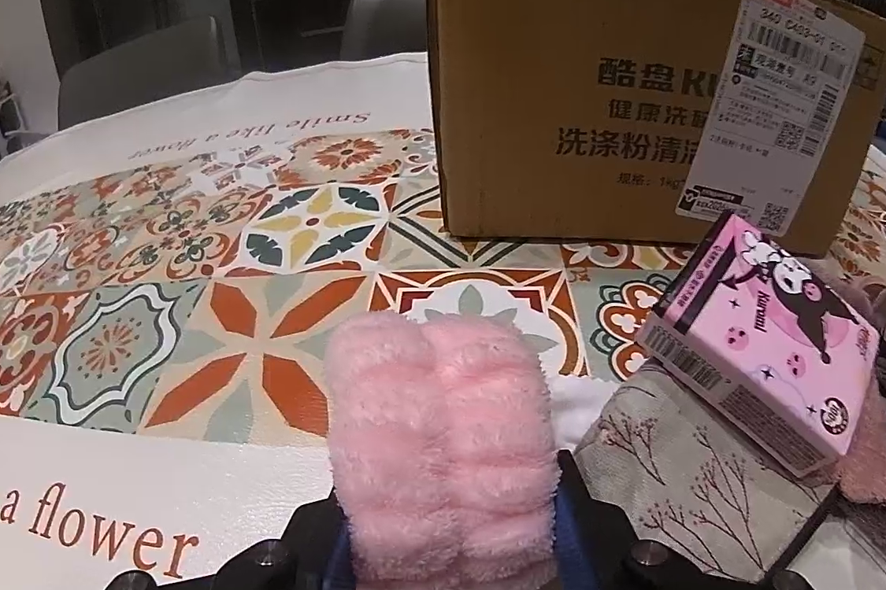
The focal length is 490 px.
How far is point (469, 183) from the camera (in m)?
0.212
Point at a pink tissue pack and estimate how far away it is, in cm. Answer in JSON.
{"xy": [746, 325], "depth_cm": 11.5}
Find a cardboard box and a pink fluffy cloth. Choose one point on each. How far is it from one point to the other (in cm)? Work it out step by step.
Cardboard box: at (575, 51), depth ≈ 16.3 cm
Pink fluffy cloth: at (439, 424), depth ≈ 10.0 cm
Gap across the image ≈ 14.1 cm
Depth gap = 16.3 − 10.0 = 6.3 cm
Total distance = √(gap across the image² + depth gap²) = √(14.1² + 6.3²) = 15.4 cm
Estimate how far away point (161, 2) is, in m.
1.121
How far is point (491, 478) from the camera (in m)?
0.098
